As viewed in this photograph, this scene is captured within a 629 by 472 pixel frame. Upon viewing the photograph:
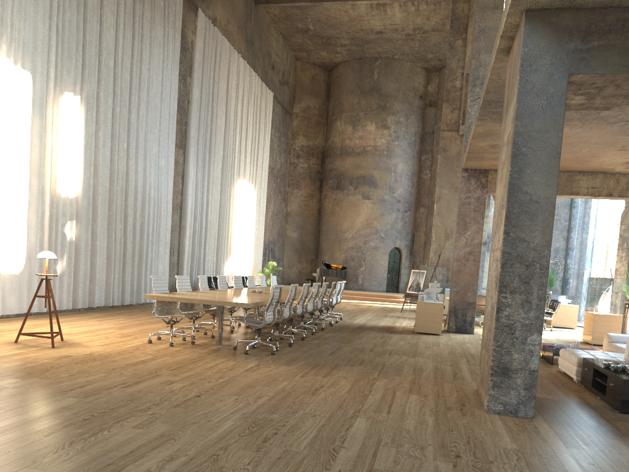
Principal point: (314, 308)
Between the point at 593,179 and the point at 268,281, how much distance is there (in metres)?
13.4

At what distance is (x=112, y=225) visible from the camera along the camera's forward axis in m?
12.5

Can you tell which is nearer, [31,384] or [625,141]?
[31,384]

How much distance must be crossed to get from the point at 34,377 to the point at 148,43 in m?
10.8

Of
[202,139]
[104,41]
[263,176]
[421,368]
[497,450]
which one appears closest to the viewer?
[497,450]

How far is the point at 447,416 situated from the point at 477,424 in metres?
0.32

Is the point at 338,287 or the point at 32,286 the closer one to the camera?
the point at 32,286

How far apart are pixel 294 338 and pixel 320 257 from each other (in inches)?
740

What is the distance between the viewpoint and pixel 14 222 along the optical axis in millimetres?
9629

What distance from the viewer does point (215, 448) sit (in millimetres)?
3790

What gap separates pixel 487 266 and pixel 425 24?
35.5 ft

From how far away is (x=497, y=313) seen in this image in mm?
5272

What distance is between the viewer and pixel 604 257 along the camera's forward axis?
1167 inches

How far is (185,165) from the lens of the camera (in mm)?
16154

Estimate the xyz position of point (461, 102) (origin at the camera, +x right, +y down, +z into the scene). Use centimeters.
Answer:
(520, -728, 1908)

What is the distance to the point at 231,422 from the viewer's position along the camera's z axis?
4.43 meters

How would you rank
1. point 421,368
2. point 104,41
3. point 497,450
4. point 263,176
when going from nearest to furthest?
point 497,450, point 421,368, point 104,41, point 263,176

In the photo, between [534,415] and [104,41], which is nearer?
[534,415]

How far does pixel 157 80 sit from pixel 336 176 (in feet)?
46.6

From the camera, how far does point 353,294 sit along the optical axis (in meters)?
24.6

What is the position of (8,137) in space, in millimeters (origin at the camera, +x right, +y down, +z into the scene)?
(-5301, -2971, 9346)

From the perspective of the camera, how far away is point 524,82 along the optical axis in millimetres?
5099

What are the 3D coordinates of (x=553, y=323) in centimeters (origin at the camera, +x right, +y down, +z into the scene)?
(732, 44, 1652)
